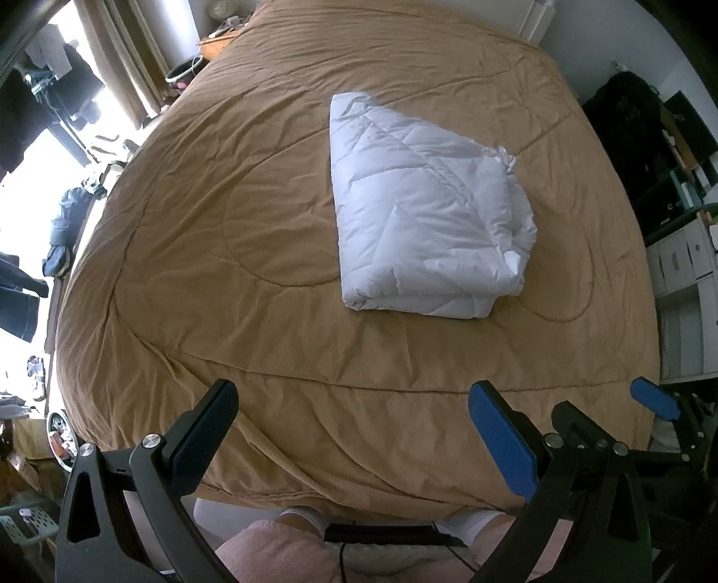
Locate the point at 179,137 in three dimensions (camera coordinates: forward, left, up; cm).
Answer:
(45.5, 40.2, 37.8)

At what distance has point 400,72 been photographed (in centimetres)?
55.0

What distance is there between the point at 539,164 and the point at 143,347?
92.8 centimetres

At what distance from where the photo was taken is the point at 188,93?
50.4cm

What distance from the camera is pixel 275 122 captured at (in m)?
0.484

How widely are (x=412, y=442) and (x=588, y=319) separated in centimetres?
43.9

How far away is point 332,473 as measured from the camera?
1.079 feet

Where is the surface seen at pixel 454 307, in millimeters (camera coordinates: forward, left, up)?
(377, -143, -8)

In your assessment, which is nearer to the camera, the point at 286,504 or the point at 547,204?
the point at 286,504

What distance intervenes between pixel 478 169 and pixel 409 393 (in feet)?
1.154

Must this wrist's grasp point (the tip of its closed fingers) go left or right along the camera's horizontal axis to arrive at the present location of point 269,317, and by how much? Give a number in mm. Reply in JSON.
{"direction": "left", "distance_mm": 126}

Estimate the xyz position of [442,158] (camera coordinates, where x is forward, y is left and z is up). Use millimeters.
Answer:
(355, -130, 212)

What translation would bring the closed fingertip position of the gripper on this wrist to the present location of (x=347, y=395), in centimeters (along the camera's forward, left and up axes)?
(24.4, 0.9, -9.7)

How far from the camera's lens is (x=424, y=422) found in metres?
0.364

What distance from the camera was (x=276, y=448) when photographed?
33.0 centimetres

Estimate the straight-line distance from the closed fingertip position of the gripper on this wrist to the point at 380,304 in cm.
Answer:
25.9

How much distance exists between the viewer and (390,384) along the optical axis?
37.8 centimetres

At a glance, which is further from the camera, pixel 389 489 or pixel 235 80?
pixel 235 80

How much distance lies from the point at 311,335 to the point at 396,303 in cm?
13.0

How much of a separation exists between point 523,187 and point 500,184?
0.709 feet

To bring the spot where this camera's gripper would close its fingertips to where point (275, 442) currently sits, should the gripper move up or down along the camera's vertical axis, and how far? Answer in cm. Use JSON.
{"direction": "down", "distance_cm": 16.2}

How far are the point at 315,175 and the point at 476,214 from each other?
0.290m

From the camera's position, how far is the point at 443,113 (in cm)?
52.6

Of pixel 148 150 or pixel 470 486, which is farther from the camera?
pixel 148 150

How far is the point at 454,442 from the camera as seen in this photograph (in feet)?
1.165
